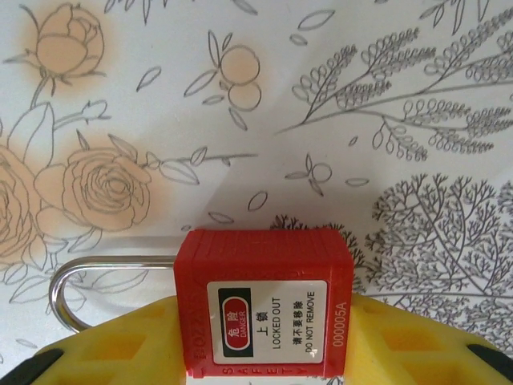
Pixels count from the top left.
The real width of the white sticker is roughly 1.2 inches.
